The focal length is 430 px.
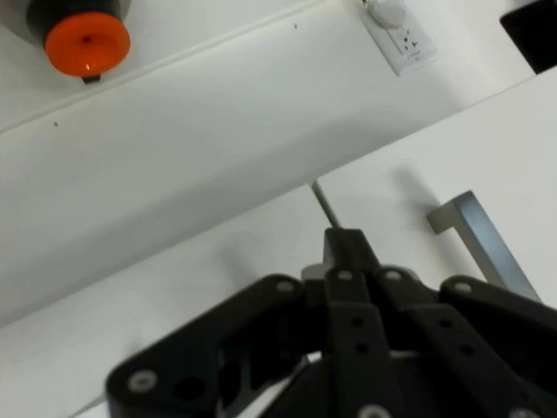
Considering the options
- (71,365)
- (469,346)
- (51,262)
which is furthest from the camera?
(51,262)

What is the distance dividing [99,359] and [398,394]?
252 millimetres

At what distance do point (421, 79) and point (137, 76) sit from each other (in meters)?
0.416

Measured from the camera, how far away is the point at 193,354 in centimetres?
9.2

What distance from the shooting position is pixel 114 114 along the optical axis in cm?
58.5

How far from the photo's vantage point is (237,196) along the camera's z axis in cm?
56.9

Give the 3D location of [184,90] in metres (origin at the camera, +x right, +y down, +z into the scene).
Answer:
(-0.134, -0.168, 0.601)

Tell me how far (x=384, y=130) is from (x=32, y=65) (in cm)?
50.6

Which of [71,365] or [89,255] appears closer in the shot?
[71,365]

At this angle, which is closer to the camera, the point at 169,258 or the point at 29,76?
the point at 169,258

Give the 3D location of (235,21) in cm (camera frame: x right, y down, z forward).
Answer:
(-6.4, -27.6, 62.6)

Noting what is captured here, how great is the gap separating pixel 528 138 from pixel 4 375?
1.220 feet

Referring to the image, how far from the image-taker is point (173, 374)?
0.284ft

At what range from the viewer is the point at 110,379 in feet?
0.277

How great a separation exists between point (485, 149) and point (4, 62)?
625 millimetres

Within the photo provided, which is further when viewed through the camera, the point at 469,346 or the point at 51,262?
the point at 51,262

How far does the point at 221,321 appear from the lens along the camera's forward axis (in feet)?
0.341

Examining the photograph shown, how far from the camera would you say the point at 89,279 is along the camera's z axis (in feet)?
1.707

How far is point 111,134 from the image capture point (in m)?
0.578

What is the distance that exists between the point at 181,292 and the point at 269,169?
32.3 cm

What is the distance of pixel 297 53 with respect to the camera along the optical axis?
635mm

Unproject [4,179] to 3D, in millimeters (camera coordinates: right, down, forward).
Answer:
(-364, -40, 555)

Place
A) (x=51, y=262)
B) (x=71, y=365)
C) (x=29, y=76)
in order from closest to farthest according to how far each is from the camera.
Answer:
(x=71, y=365) → (x=51, y=262) → (x=29, y=76)
